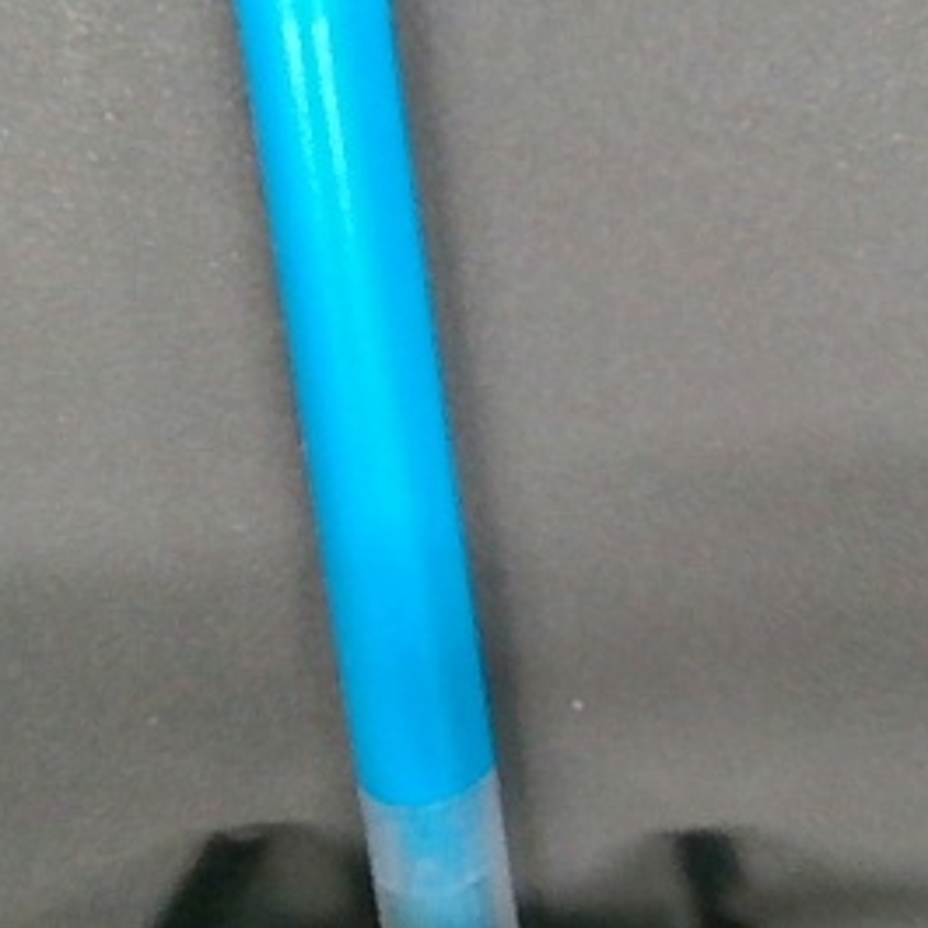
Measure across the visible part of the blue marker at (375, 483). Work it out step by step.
Actual size: about 1.5 cm
Edges: (313, 493), (455, 472)
Size in the image = sqrt((455 - 313)^2 + (493 - 472)^2) = 144 px
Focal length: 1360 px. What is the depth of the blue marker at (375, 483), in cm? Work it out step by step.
Distance = focal length * actual size / size in the image = 1360 * 1.5 / 144 = 14.2 cm
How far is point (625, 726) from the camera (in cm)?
15.4
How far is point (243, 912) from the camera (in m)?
0.15
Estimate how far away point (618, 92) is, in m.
0.15
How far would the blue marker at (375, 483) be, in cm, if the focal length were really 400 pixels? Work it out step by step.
Distance = focal length * actual size / size in the image = 400 * 1.5 / 144 = 4.2 cm
